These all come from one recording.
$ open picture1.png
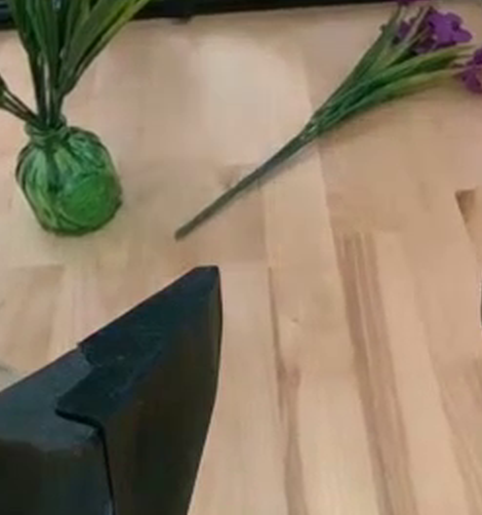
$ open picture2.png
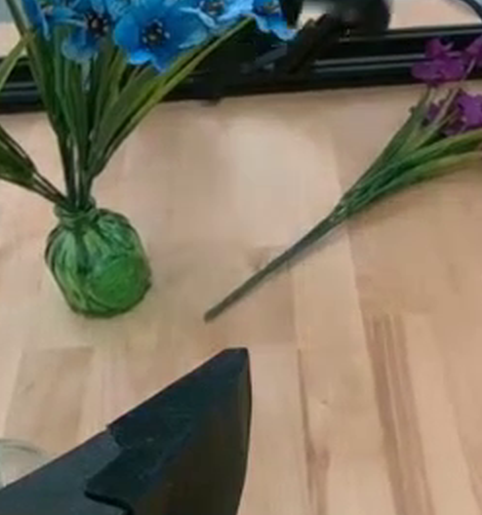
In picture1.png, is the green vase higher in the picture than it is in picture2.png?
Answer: yes
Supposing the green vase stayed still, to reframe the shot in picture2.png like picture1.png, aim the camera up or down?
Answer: down
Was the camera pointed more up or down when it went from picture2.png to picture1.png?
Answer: down
